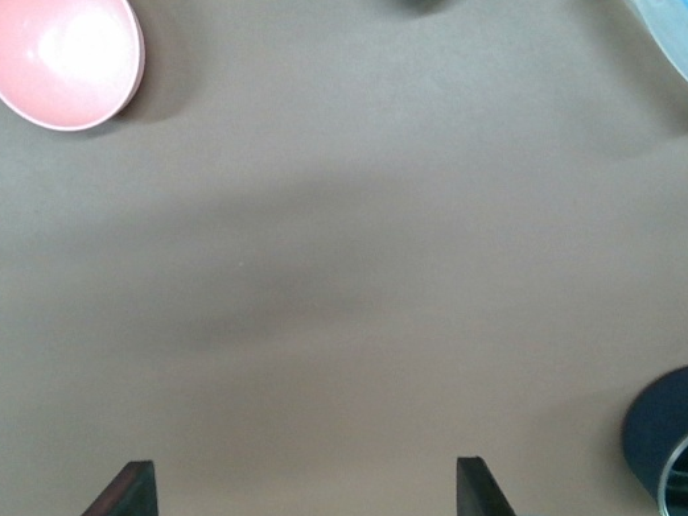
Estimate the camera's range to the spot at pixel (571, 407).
About 52.8 cm
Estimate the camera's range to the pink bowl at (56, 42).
About 44.7 cm
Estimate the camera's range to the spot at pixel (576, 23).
About 43.7 cm
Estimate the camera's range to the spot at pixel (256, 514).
About 58.4 cm
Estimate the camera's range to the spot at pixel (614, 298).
About 49.6 cm
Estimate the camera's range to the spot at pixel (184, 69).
About 46.2 cm
